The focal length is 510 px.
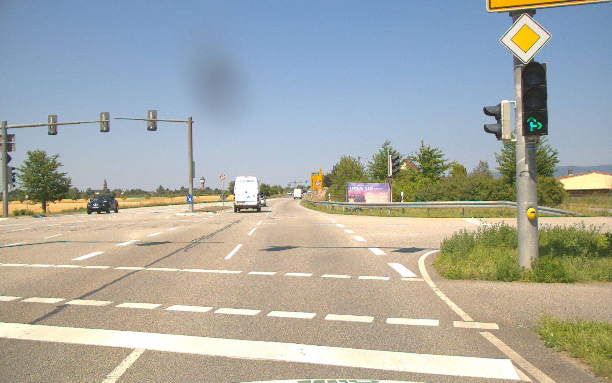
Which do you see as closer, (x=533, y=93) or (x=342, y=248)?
(x=533, y=93)

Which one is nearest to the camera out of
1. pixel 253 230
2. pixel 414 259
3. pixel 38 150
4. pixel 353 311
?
pixel 353 311

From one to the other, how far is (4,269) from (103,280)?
2.94 m

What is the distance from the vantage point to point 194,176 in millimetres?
35924

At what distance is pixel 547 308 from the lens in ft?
21.7

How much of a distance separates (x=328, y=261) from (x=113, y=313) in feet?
17.6

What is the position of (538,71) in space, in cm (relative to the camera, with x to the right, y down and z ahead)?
(345, -168, 780)

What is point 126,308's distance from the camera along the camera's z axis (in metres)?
6.36

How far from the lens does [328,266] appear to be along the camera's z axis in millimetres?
10107

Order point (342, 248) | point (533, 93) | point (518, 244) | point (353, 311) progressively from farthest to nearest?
point (342, 248), point (518, 244), point (533, 93), point (353, 311)

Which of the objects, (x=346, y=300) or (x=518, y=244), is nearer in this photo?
(x=346, y=300)

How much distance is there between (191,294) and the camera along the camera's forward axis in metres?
7.44

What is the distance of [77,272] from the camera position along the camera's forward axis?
960 cm

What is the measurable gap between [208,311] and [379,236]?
10.3 metres

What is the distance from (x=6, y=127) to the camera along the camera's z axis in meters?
36.1

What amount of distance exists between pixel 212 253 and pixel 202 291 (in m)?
4.77

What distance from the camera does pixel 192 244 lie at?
1422 centimetres

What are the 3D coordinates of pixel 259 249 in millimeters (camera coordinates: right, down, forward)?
(-1302, 1478, 13078)

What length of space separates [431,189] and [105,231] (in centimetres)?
3025

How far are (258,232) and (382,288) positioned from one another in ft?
36.5

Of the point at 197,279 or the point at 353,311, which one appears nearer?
the point at 353,311

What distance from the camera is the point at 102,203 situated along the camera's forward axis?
43.5 m

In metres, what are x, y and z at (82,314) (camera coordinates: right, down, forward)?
(-2.80, 1.47, 6.30)
